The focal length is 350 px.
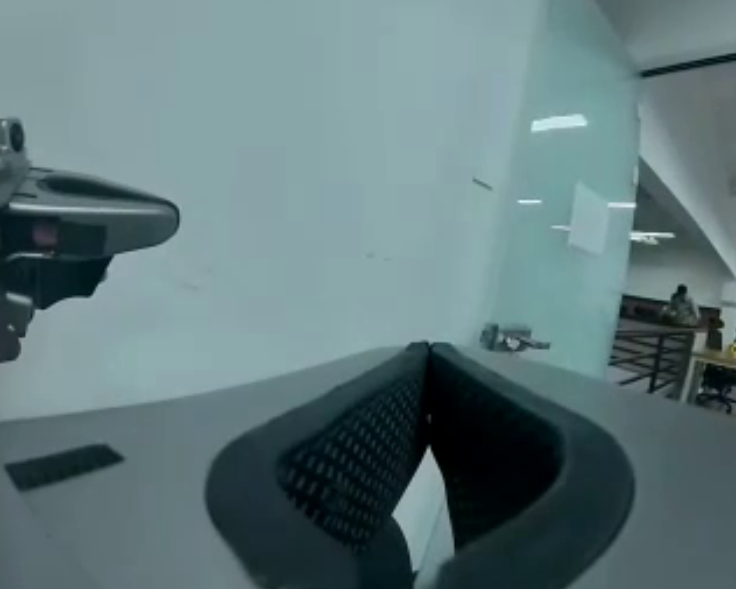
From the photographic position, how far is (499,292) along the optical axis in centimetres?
100.5

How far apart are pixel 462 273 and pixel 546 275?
30.2 centimetres

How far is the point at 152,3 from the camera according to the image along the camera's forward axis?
470 mm

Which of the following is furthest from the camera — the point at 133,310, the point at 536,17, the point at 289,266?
the point at 536,17

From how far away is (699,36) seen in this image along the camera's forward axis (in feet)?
2.854

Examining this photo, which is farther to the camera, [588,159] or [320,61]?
[588,159]

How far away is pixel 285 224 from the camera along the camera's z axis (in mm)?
714

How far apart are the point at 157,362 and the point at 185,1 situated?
2.231ft

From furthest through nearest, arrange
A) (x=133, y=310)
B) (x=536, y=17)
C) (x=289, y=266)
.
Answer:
(x=536, y=17)
(x=289, y=266)
(x=133, y=310)

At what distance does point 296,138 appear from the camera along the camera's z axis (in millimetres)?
673

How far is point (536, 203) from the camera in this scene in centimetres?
98.5

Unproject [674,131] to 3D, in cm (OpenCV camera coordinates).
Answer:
(256.7, -120.5, 203.1)

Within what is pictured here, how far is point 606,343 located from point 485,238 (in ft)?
2.703

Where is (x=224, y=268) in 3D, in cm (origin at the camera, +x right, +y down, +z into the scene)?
(-27.5, -4.0, 68.2)

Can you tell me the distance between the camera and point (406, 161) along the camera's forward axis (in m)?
0.799

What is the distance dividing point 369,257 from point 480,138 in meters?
0.472

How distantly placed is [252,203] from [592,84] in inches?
50.73

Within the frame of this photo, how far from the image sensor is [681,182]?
222.9 centimetres

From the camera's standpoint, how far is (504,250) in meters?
0.991

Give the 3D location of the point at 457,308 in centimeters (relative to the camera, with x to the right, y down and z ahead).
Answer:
(24.7, 4.5, 98.5)

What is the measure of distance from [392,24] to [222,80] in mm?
432

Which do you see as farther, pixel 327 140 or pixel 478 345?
pixel 478 345

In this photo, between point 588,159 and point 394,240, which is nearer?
point 394,240
